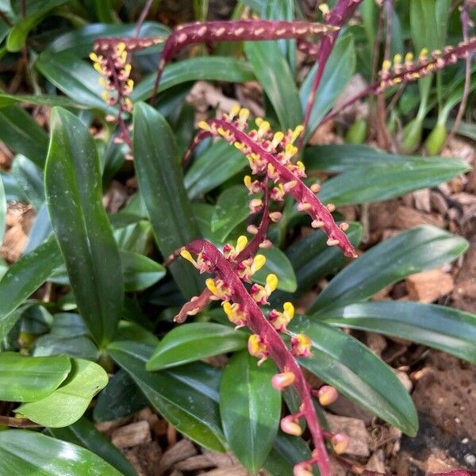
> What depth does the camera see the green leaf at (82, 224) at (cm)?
48.7 centimetres.
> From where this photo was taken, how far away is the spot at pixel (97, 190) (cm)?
Estimated at 49.0 centimetres.
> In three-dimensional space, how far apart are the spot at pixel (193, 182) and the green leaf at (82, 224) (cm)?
Best guess: 11.2 centimetres.
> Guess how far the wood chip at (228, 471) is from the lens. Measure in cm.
It's roughly 50.7 centimetres from the lens.
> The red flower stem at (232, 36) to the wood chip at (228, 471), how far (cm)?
About 25.0 centimetres apart.
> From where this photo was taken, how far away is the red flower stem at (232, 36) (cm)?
About 48.9 centimetres.
